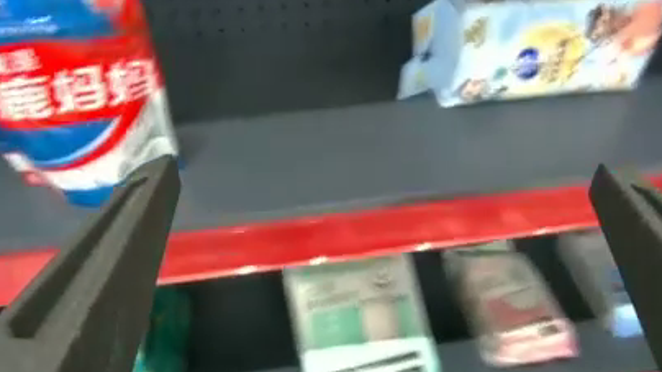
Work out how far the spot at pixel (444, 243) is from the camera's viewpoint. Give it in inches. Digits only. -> 17.0
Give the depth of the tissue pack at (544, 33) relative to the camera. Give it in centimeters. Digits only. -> 47.8
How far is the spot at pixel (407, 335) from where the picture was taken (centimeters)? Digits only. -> 72.8
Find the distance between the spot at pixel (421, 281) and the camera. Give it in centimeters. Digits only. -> 85.1
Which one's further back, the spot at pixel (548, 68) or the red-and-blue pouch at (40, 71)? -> spot at pixel (548, 68)
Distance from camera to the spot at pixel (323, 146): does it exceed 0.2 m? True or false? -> True.
